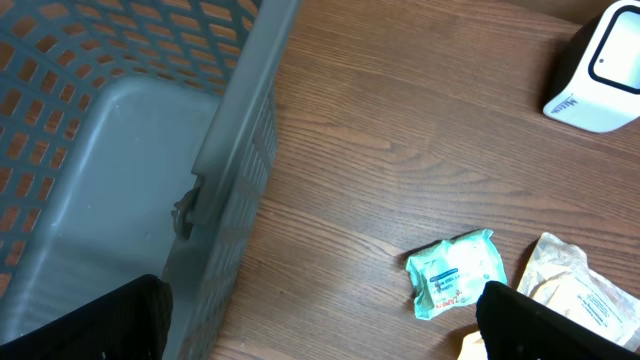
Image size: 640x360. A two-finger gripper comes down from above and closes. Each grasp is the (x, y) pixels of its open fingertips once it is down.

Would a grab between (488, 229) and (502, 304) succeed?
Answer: No

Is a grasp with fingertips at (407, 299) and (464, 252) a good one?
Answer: No

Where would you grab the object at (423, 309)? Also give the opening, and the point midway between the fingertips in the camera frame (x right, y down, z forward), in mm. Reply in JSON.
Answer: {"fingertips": [[438, 234], [462, 310]], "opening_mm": 90, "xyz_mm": [152, 107, 381]}

